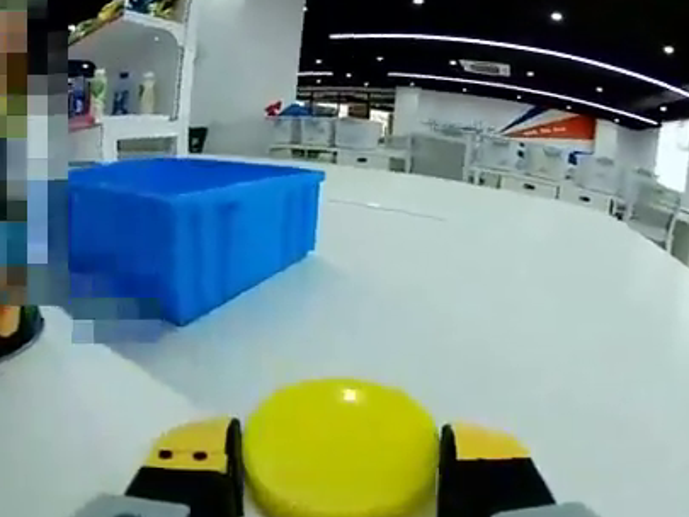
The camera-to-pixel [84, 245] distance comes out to 21 centimeters.
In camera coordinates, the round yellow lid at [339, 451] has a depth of 9 centimeters.
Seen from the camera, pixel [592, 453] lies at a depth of 11 centimeters.
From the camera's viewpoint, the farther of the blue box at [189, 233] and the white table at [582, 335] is the white table.
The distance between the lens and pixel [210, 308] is 20 centimeters.
